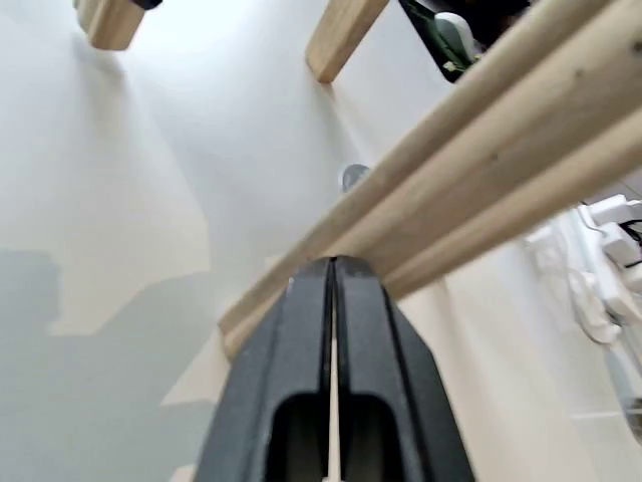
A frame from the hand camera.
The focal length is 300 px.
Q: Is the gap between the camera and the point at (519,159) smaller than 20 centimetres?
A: yes
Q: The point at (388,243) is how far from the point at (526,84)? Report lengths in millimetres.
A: 51 millimetres
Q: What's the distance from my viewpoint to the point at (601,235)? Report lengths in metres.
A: 0.493 metres
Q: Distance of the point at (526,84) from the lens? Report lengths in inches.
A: 2.8 inches
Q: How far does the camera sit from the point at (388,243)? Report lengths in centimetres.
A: 9.6 centimetres
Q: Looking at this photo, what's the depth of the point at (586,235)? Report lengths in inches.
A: 19.8 inches
